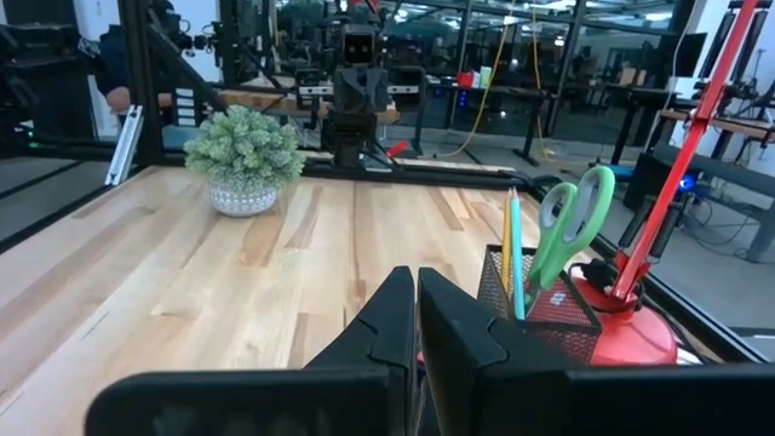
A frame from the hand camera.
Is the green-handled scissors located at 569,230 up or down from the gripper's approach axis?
Down.
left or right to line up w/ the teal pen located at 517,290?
Right.
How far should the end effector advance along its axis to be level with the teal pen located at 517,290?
160 millimetres.
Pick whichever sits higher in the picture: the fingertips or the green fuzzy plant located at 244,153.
The green fuzzy plant located at 244,153.
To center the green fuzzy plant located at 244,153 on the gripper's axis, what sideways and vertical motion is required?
Left 188 millimetres, down 45 millimetres.
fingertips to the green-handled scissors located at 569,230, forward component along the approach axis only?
178 millimetres.
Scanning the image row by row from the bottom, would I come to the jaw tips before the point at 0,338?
No.
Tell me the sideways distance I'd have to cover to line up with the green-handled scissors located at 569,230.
Right 127 millimetres.
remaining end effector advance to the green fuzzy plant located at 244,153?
391 millimetres.
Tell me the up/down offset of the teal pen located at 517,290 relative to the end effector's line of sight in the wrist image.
Down 100 millimetres.
